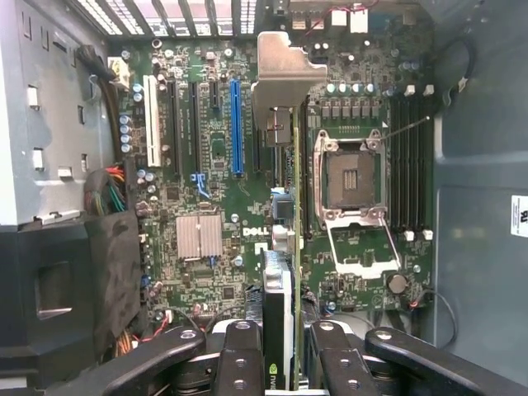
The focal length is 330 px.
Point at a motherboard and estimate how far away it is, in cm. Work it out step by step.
Pixel: (213, 176)
Edges: (138, 173), (431, 160)
Span in the image = sqrt((431 - 138)**2 + (173 - 160)**2) = 293 px
True span ~ 30.2 cm
Depth = focal length * true span / span in the image = 330 * 30.2 / 293 = 34.0 cm
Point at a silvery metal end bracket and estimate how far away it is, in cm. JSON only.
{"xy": [286, 73], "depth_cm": 12.1}
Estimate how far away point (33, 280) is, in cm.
18.6
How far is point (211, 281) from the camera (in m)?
0.34
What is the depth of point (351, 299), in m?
0.35
